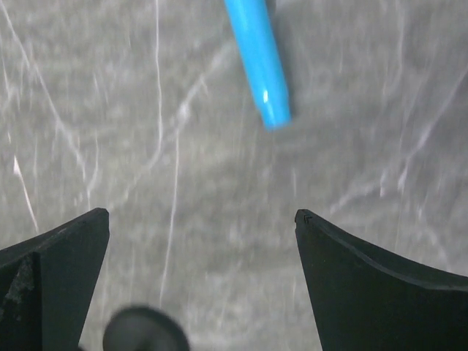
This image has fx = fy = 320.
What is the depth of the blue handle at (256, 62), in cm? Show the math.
Actual size ≈ 3.0 cm
Edge pixels: (244, 66), (278, 56)
Size in the image = √((278 − 244)² + (66 − 56)²) = 35 px
Distance from the camera = focal length × actual size ÷ size in the image = 320 × 3.0 ÷ 35 = 27.4 cm
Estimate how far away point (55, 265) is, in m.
0.10
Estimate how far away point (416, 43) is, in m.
0.27
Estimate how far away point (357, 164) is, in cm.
29.4
